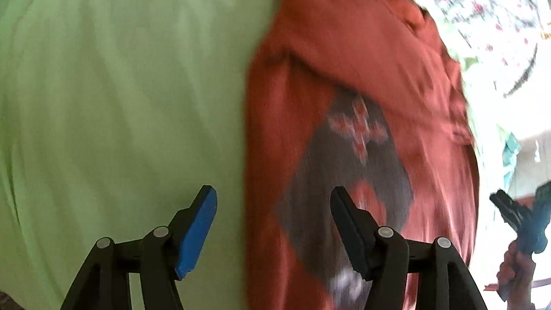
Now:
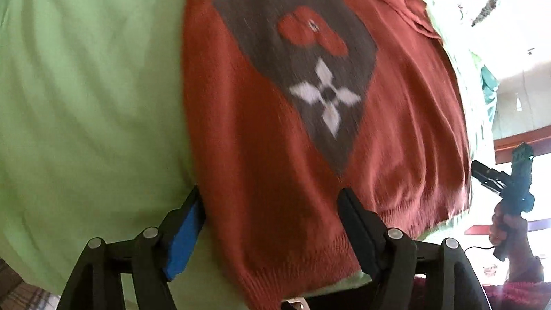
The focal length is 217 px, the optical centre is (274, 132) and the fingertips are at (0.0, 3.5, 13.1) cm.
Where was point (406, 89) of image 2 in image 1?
[428, 232]
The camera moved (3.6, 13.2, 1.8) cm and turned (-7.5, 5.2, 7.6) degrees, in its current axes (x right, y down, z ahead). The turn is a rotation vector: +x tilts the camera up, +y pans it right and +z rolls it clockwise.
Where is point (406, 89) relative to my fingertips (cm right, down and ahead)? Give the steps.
Same point in image 1: (428, 232)
Lens distortion: too large to triangulate
Estimated depth ≈ 21.7 cm
Right of the camera ≈ 15.5 cm
Down from the camera ≈ -5.1 cm
Offset = (right, down, depth) - fingertips = (15.5, -5.1, 21.7) - (0.0, 3.5, 13.1) = (15.5, -8.6, 8.6) cm
Between the fingers? no
